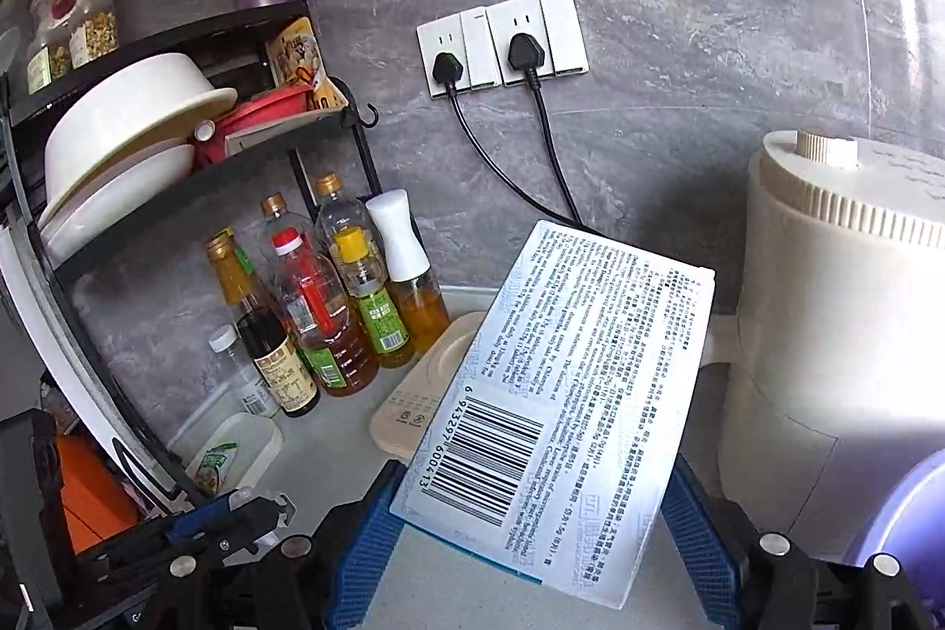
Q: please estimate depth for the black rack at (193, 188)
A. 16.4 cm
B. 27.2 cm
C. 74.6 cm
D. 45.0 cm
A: B
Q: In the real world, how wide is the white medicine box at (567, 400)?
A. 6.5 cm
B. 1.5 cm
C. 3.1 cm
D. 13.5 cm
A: A
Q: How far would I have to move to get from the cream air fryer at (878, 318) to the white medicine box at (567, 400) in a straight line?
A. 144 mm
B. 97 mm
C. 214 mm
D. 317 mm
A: A
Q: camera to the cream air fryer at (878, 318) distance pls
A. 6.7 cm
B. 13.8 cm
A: B
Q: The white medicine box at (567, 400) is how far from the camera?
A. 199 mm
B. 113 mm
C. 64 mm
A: B
